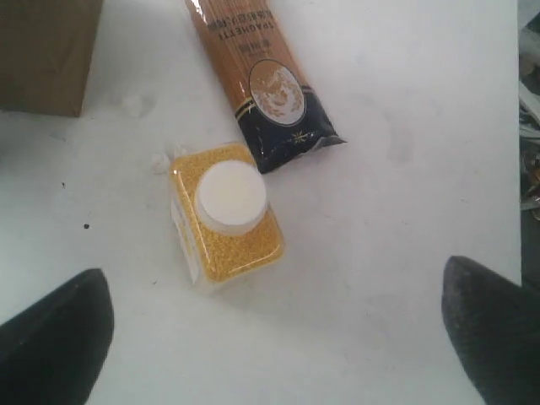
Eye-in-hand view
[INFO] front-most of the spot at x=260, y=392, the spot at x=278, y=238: The spot at x=278, y=238.
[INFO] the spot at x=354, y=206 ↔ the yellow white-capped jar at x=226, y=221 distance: 22.1 cm.
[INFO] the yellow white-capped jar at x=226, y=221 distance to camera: 22.2 cm.
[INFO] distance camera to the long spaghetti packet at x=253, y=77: 40.6 cm.
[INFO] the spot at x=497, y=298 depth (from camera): 9.4 cm.
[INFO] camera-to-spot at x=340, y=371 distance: 36.0 cm.
